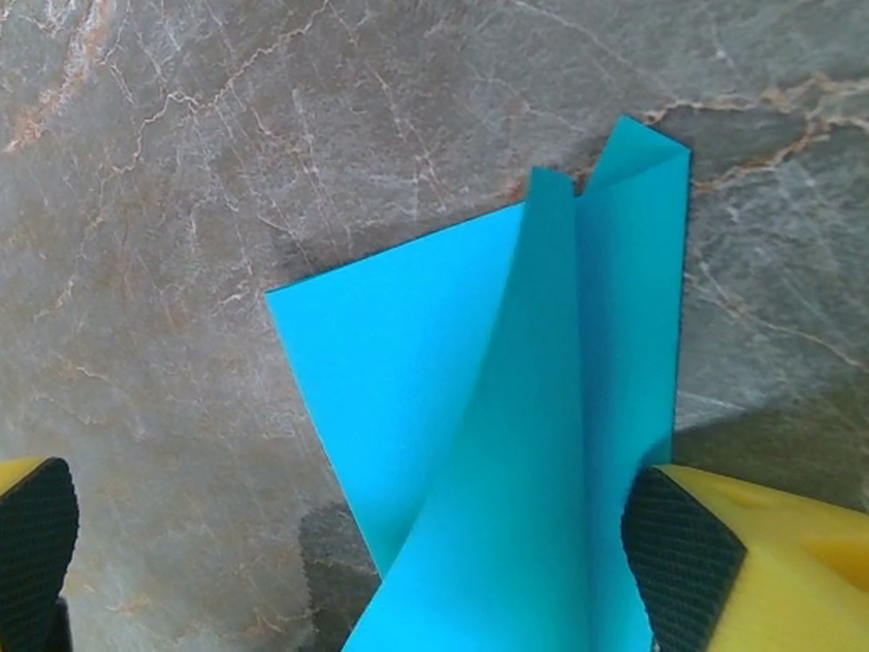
In gripper coordinates, the offset from the fingertips to the paper at (514, 400) is 2.1cm to the right, 1.7cm up and 0.1cm back.
